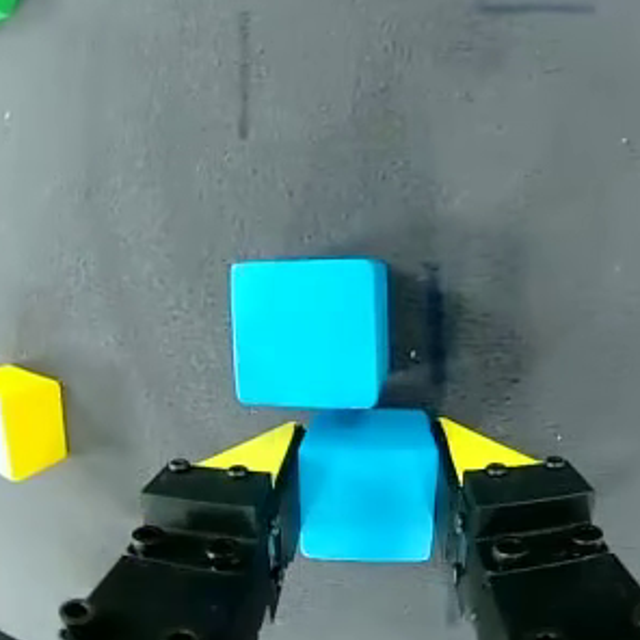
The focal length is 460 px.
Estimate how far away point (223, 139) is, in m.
0.121
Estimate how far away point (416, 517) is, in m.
0.085
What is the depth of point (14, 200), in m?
0.130
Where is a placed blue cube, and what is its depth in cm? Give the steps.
Position in the image: (310, 331)
Edges: (310, 260), (310, 409)
Span in the image = 409 - 260 = 149 px
Physical span ≈ 3.0 cm
Depth = focal length * physical span / span in the image = 460 * 3.0 / 149 = 9.3 cm
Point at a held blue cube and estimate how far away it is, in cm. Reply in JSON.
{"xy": [368, 489], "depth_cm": 8.5}
